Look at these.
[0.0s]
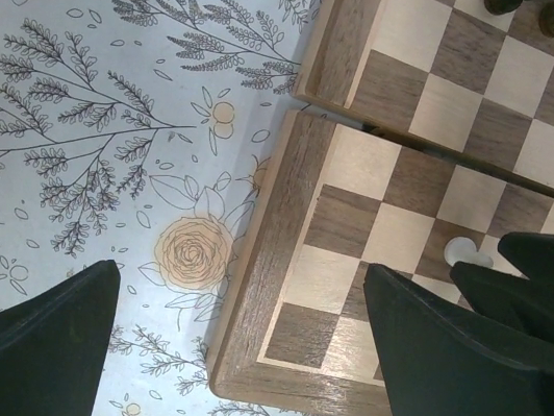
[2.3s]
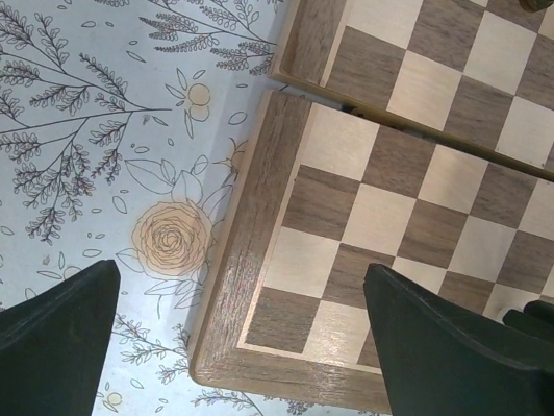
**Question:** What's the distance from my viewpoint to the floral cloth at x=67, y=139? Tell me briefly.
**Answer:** Looks like 20.2 centimetres.

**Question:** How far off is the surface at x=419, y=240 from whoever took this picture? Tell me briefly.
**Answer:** Looks like 22.6 centimetres.

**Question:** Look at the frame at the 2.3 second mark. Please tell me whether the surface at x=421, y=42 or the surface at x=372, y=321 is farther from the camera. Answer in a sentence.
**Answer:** It's the surface at x=421, y=42.

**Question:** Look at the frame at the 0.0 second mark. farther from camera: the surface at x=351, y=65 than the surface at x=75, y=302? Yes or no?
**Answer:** Yes.

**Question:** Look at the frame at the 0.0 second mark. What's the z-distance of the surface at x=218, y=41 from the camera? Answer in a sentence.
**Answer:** It's about 21.0 centimetres away.

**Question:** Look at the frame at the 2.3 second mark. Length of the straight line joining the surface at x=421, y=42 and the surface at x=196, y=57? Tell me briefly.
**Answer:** Around 10.3 centimetres, point to point.

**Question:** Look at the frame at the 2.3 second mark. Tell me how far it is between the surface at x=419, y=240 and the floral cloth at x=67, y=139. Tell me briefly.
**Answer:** Around 17.6 centimetres.

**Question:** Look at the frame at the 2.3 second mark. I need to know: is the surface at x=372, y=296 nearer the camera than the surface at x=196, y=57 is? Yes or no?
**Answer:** Yes.

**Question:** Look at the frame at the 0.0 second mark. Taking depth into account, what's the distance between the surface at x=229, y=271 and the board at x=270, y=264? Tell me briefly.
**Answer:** ~3.3 centimetres

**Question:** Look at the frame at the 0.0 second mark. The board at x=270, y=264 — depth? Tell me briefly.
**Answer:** Somewhere near 20.9 centimetres.

